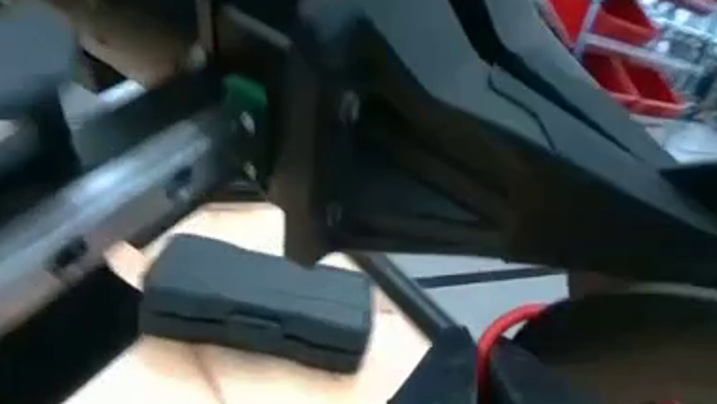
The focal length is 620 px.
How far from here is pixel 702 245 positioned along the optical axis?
0.322 ft

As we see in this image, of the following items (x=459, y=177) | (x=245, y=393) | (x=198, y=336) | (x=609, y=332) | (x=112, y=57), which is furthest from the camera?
(x=198, y=336)

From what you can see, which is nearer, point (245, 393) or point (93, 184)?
point (93, 184)

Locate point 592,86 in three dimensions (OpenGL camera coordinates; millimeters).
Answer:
(44, 22, -114)

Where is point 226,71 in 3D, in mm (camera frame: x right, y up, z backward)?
(-22, 22, -109)

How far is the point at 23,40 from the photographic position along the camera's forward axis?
76 millimetres

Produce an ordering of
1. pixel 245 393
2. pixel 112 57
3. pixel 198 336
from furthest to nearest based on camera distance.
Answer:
pixel 198 336, pixel 245 393, pixel 112 57

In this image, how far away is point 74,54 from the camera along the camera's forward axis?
7.9cm

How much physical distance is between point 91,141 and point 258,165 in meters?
0.027

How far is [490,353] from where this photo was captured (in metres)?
0.091

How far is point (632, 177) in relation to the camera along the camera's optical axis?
10.0 cm

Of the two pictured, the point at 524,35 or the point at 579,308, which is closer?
the point at 579,308

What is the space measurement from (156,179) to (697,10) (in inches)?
146.83

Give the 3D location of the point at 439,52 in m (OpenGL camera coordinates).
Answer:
(0.013, 0.024, -0.102)

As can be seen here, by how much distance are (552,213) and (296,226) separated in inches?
1.85

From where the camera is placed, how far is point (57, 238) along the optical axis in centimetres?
8.7

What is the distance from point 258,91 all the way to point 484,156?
0.128 ft

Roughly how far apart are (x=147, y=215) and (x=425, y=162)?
4.9 cm

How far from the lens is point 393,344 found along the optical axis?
0.478 meters

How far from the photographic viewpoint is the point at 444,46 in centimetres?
10.3

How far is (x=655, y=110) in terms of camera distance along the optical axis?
3.337 meters

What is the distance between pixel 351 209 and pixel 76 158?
0.160 ft
